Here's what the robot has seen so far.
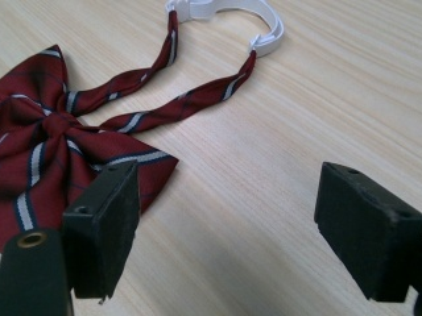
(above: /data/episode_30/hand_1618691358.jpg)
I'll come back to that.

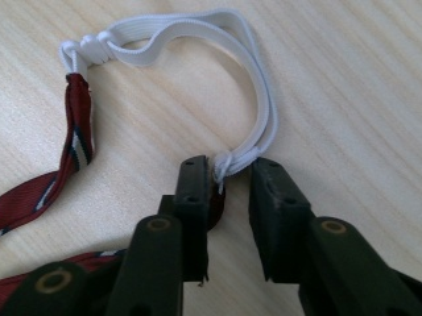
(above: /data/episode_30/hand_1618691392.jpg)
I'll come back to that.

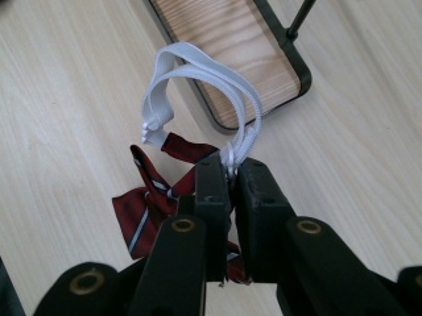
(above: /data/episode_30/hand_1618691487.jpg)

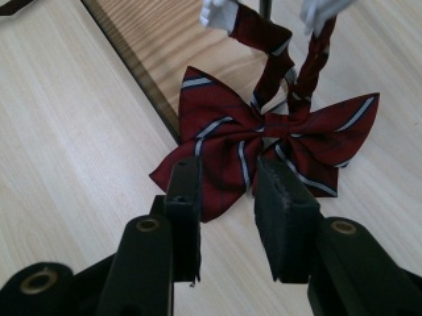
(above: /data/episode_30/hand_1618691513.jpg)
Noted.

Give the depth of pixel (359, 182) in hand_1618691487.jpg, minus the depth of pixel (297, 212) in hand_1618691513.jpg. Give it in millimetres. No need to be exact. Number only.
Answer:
218
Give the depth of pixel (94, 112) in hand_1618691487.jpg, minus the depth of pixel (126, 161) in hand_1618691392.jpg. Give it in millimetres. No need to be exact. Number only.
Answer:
162
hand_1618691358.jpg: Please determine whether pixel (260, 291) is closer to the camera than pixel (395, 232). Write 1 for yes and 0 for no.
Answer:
0
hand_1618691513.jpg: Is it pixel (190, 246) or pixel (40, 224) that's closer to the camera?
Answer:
pixel (190, 246)
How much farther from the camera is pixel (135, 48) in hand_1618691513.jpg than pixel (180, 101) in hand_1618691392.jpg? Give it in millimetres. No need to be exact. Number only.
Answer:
129
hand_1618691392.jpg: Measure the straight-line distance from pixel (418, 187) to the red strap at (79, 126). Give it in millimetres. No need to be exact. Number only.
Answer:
134
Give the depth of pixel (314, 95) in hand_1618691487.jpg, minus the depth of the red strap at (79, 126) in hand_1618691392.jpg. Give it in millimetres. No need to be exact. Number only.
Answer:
191
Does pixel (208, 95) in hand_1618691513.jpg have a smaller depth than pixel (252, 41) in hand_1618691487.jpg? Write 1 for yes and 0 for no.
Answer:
1
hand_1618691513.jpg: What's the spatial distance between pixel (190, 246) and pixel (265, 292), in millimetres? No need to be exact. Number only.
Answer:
178
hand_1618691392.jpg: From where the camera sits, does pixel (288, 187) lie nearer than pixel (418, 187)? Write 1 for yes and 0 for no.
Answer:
1
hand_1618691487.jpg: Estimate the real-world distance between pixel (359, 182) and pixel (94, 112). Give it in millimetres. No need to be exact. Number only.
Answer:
270
